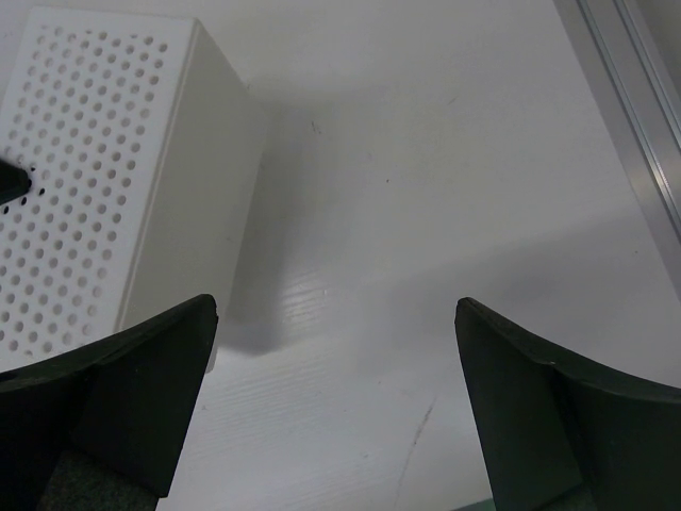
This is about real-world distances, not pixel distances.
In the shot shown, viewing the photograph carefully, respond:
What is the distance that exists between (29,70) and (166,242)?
0.402 ft

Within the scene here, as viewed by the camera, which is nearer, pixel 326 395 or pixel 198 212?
pixel 198 212

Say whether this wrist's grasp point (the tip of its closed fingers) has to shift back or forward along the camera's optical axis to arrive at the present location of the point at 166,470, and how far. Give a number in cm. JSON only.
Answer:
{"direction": "back", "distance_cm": 3.7}

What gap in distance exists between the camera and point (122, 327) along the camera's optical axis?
0.20 m

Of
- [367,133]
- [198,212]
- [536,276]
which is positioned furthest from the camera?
[367,133]

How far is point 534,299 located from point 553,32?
23.1cm

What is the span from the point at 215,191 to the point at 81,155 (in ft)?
0.24

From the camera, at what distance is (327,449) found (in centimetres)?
34.3

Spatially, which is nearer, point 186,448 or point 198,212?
point 198,212

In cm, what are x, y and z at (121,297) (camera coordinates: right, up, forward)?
(-10.9, -2.2, 19.8)

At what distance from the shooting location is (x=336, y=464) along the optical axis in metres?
0.34

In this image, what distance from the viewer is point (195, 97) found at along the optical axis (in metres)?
0.23

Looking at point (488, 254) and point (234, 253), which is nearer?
point (234, 253)

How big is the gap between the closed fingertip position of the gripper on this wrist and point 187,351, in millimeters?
50

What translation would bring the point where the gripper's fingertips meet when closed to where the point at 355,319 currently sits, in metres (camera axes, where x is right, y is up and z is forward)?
(0.011, -0.037, 0.201)

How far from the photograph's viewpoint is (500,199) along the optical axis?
13.74 inches

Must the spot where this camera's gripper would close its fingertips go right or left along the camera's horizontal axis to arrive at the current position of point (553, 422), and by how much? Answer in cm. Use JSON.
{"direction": "right", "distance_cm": 4.4}

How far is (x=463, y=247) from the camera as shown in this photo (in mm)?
348

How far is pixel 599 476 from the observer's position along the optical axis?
0.213 ft

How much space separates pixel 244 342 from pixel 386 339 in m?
0.12

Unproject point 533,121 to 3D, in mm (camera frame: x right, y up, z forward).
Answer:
(156, 111, 352)

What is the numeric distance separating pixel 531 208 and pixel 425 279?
0.11 metres

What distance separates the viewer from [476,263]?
34.6 cm

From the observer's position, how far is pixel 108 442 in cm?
8.5

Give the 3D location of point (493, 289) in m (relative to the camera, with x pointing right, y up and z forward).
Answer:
(0.118, -0.030, 0.343)

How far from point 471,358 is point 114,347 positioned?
99 millimetres

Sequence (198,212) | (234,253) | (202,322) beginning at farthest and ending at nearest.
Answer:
(234,253) > (198,212) > (202,322)
